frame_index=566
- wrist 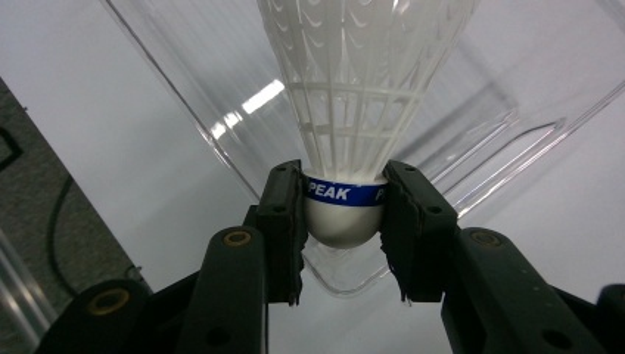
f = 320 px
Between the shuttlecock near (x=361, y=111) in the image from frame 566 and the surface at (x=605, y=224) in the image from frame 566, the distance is 20.5 centimetres.
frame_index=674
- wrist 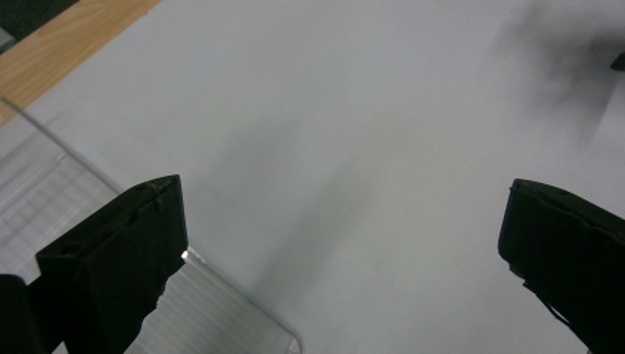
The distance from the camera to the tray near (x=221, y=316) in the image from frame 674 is 23.3 centimetres.
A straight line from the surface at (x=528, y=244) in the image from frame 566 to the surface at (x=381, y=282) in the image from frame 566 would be 9.2 centimetres long.
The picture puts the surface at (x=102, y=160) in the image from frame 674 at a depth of 27.2 centimetres.
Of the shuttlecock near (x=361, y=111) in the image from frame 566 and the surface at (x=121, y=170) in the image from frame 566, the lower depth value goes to the shuttlecock near (x=361, y=111) in the image from frame 566.
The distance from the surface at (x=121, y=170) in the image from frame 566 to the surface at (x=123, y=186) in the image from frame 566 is 1.0 centimetres.
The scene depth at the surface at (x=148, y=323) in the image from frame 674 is 22.8 centimetres.
